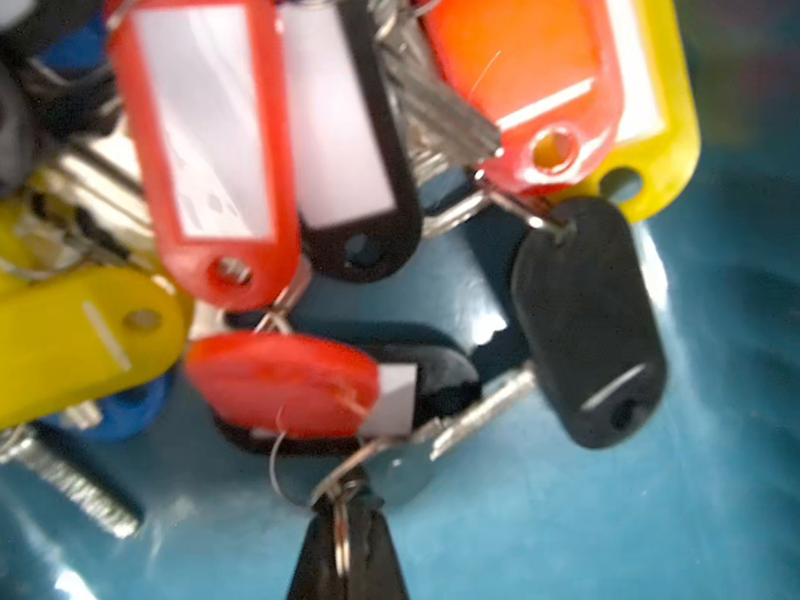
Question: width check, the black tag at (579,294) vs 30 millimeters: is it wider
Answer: nope

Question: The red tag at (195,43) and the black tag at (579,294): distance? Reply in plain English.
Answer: approx 62 millimeters

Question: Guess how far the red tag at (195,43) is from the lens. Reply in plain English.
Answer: Close to 58 millimeters.

